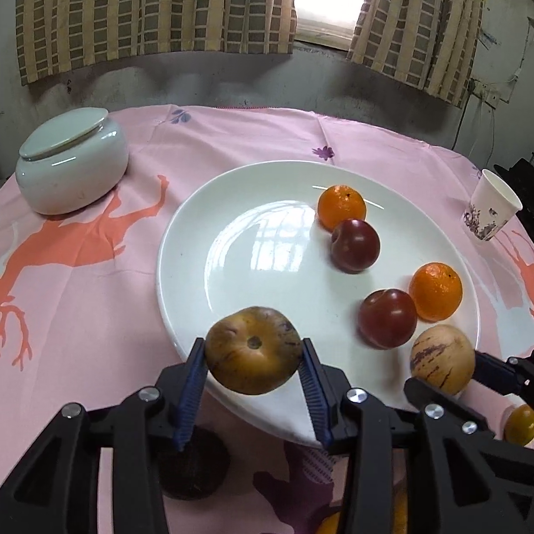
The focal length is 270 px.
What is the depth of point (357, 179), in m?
0.250
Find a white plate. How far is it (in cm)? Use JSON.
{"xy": [181, 244], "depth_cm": 18.3}
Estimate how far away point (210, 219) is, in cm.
21.0
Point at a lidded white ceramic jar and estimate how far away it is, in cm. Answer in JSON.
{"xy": [72, 162], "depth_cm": 19.3}
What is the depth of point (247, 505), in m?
0.107
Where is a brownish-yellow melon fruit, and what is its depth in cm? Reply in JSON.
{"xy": [252, 355], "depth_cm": 9.9}
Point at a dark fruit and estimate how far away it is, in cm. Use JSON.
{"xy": [192, 466], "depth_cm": 10.6}
